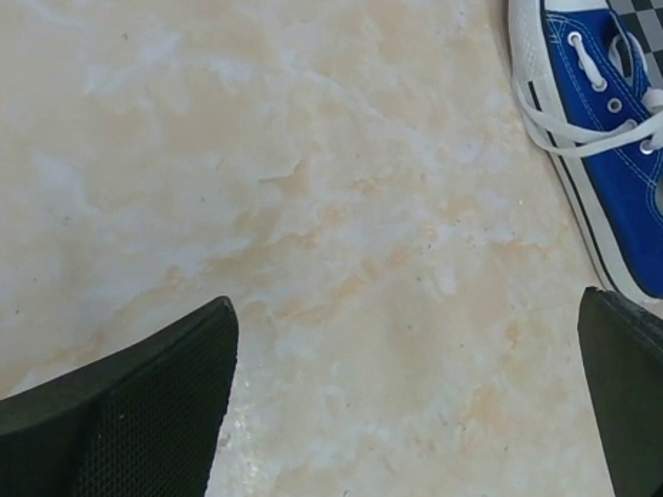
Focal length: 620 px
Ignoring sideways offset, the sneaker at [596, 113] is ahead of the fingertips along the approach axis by 23.8 centimeters.
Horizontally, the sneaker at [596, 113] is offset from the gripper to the right.
